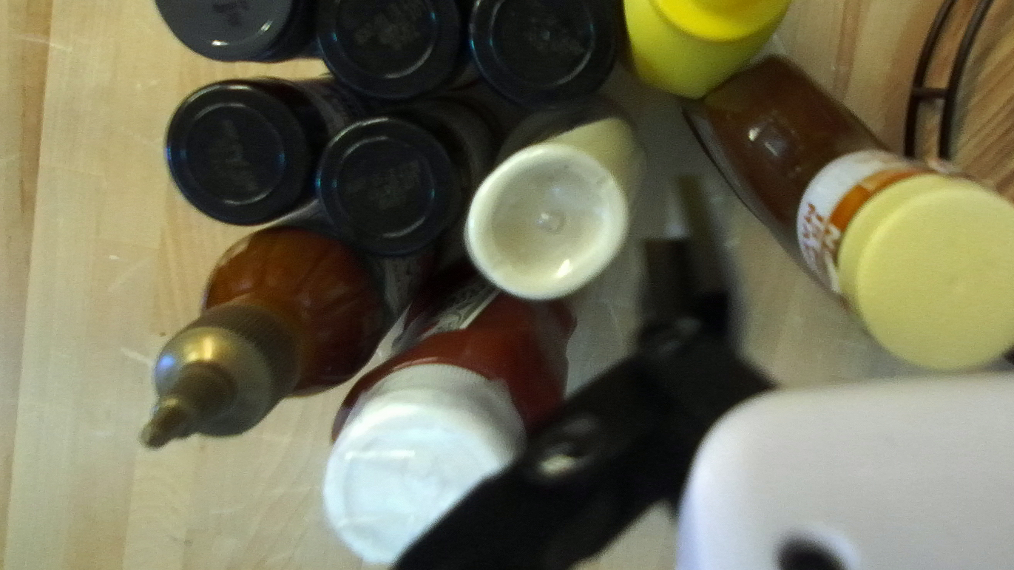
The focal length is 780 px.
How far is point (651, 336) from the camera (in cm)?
12.0
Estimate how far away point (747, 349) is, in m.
0.356
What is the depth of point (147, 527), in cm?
37.4
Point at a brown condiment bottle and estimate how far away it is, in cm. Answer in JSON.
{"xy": [278, 343], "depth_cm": 20.7}
